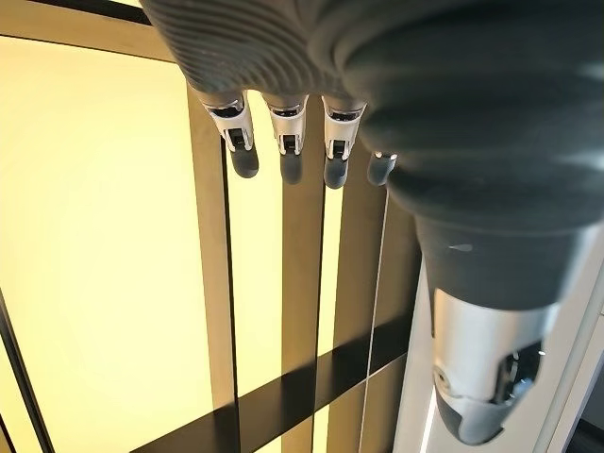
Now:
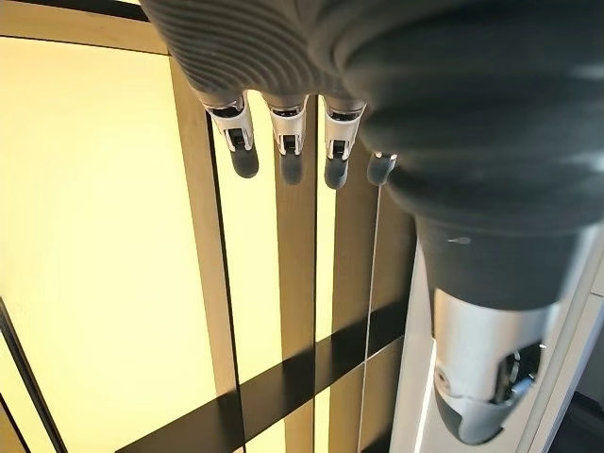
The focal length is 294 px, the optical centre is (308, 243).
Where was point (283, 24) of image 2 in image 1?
on the gripper
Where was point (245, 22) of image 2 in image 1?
on the gripper
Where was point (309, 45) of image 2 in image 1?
on the gripper
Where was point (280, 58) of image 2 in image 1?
on the gripper
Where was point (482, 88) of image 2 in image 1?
on the gripper
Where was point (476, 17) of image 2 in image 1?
on the gripper
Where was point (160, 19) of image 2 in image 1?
on the gripper
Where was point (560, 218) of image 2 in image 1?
on the gripper
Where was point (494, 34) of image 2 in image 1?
on the gripper
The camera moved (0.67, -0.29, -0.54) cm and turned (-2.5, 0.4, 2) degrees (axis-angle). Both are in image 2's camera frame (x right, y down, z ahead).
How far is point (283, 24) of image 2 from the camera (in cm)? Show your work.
Same point in image 1: it moves with the camera, so can't triangulate
Estimated depth ~ 6.3 cm
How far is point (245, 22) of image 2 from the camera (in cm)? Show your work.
Same point in image 1: it moves with the camera, so can't triangulate
Estimated depth ~ 6.6 cm
